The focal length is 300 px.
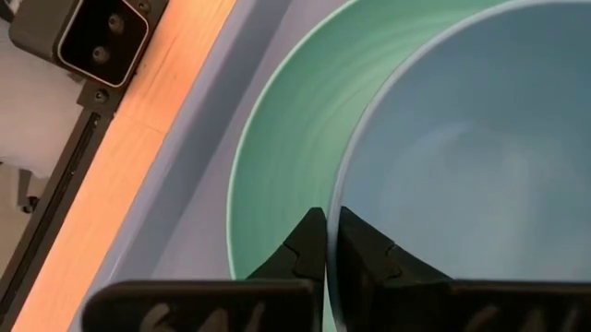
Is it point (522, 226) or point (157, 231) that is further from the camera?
point (157, 231)

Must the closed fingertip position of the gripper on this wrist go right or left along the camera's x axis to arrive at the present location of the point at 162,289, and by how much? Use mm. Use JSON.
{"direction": "left", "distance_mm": 26}

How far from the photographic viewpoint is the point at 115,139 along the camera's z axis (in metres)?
0.175

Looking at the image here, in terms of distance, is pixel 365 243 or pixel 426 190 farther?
pixel 426 190

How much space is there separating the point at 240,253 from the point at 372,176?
7.4 centimetres

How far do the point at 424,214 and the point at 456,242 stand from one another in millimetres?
21

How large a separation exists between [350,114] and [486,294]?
13.9 centimetres

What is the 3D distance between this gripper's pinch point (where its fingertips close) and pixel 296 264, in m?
0.047

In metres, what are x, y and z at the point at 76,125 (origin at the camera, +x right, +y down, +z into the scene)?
(-0.133, -0.025, 0.177)

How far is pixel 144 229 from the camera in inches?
6.14

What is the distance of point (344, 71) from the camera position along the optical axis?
16.0 centimetres

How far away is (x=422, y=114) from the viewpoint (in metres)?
0.115

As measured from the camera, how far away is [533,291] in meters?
0.034

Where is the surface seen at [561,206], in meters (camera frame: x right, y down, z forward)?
(0.113, 0.016, 0.125)

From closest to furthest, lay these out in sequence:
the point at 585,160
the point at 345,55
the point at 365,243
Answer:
1. the point at 365,243
2. the point at 585,160
3. the point at 345,55

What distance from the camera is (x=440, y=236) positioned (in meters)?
0.134

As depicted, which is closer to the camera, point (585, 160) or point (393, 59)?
point (585, 160)

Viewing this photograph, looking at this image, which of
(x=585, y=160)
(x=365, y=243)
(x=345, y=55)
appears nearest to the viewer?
(x=365, y=243)

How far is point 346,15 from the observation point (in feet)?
0.484

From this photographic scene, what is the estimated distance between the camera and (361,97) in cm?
16.5

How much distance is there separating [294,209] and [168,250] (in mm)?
78

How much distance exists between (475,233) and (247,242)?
0.106m

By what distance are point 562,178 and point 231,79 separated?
16.0 cm

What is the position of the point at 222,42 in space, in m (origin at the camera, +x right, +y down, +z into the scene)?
(-0.038, -0.063, 0.151)

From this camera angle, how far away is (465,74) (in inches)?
4.12

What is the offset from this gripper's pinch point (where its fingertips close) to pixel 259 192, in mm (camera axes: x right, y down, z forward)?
(-30, -6, 45)

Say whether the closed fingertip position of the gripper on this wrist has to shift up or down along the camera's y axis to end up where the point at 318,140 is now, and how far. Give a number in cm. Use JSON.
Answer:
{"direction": "up", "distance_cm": 3.3}
